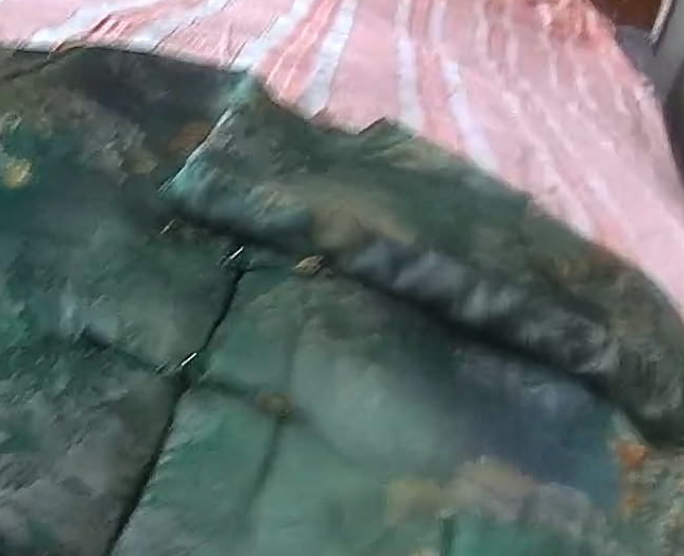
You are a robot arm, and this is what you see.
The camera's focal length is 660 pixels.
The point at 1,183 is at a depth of 302 millimetres.
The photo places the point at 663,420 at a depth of 330 millimetres.
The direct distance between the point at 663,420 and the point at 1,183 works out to 379 millimetres.
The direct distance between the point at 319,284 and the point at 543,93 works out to 1175 millimetres.
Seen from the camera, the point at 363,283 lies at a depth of 342 millimetres.
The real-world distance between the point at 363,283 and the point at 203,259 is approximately 85 millimetres.
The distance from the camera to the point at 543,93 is 1327 millimetres.
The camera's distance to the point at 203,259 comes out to 310 millimetres.
